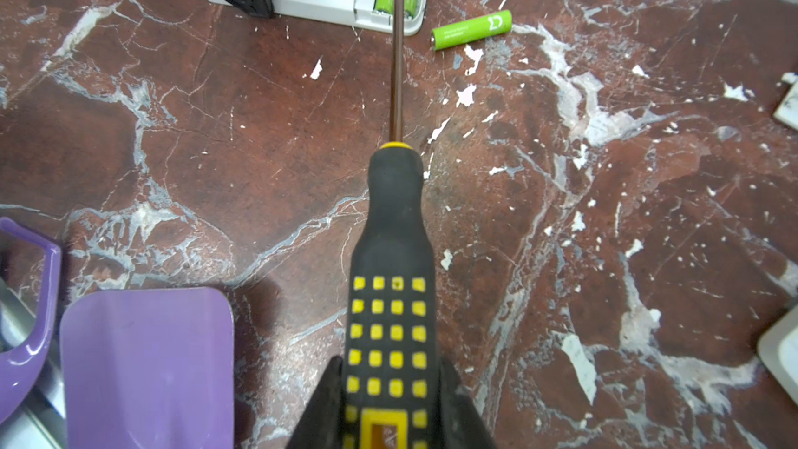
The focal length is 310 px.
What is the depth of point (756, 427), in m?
0.138
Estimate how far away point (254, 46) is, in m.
0.179
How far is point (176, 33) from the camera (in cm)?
18.2
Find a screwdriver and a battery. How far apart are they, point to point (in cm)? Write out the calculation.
Screwdriver: pixel (389, 370), depth ≈ 6.8 cm
Battery: pixel (494, 23), depth ≈ 16.8 cm
Gap in the image plane ≈ 13.3 cm
Depth gap = 16.8 − 6.8 = 10.0 cm
Total distance = √(gap in the image plane² + depth gap²) = √(13.3² + 10.0²) = 16.6 cm
